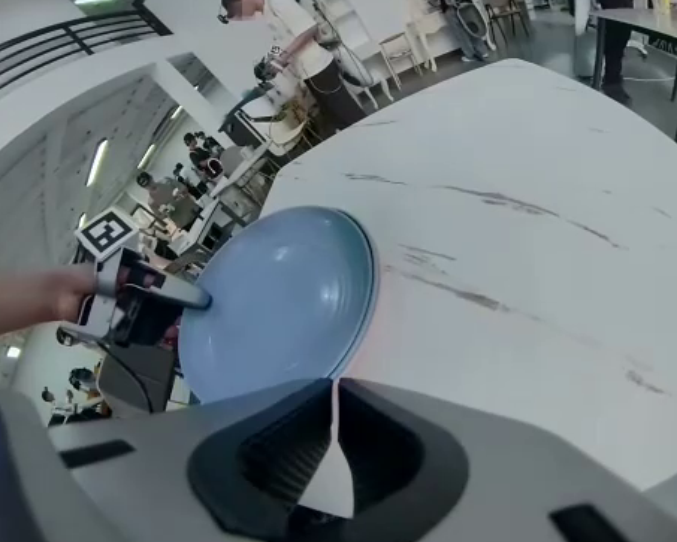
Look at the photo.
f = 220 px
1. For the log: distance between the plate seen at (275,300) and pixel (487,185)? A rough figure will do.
About 28 cm
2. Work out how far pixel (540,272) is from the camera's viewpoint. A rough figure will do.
About 15 cm
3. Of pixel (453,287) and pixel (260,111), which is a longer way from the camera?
Pixel (260,111)
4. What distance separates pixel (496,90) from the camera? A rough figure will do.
About 30 cm
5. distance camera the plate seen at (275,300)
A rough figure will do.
About 25 cm
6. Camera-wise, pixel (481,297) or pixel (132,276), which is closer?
Pixel (481,297)
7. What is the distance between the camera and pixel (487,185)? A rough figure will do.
About 22 cm
